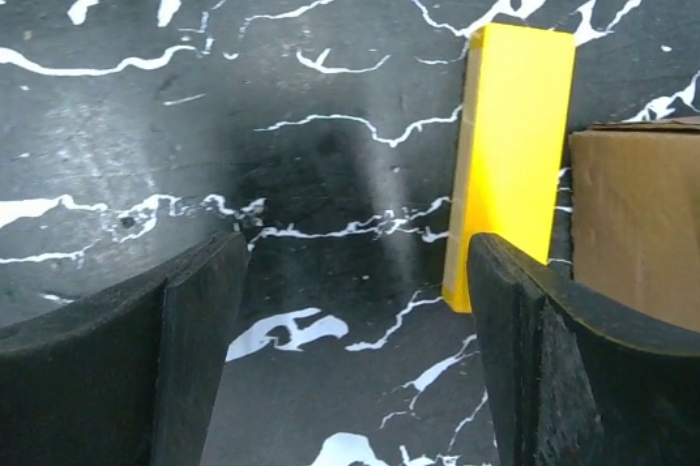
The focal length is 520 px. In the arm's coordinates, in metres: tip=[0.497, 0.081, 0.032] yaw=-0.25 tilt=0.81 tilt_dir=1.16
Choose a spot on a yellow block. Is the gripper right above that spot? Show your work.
Yellow block: at (509, 159)
Going straight down, the gripper lands at: (345, 233)
Offset right in the image ≈ 0.047 m
Offset up in the image ≈ 0.023 m
Image right, in the arm's axes = (cos(yaw), sin(yaw)) = (cos(-0.25), sin(-0.25)) = (0.969, -0.247)
Image up, in the arm's axes = (-sin(yaw), cos(yaw)) = (0.247, 0.969)
Move = offset right · image right + offset up · image up = 0.047 · (0.969, -0.247) + 0.023 · (0.247, 0.969) = (0.051, 0.011) m
Goal = tip + move = (0.497, 0.081) + (0.051, 0.011) = (0.548, 0.092) m
Distance to move = √(0.051² + 0.011²) = 0.052 m
Lined up (within 0.02 m)? 0.052 ≥ 0.02, so no
